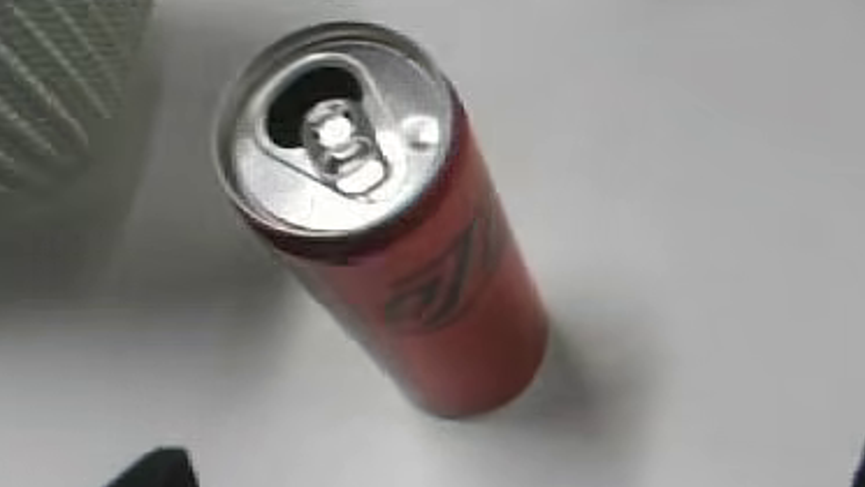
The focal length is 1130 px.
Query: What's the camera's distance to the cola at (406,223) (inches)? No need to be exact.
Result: 10
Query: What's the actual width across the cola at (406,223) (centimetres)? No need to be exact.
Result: 6
